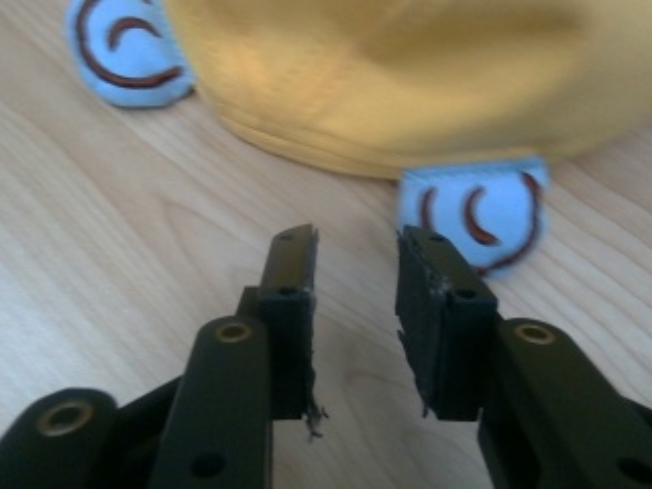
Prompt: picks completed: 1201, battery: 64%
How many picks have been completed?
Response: 1201 picks have been completed.

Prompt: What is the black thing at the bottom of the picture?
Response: A two-fingered gripper

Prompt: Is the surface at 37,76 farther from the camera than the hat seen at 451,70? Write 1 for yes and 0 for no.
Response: 1

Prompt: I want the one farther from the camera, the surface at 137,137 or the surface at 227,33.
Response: The surface at 137,137.

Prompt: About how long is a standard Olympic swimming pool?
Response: An Olympic swimming pool is 50 metres long.

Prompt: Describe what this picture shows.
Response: A black two-fingered gripper is reaching over a light wood-grain surface toward a yellow fabric item with light blue patches that have brown curved lines on them.

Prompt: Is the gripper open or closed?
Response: The gripper is open.

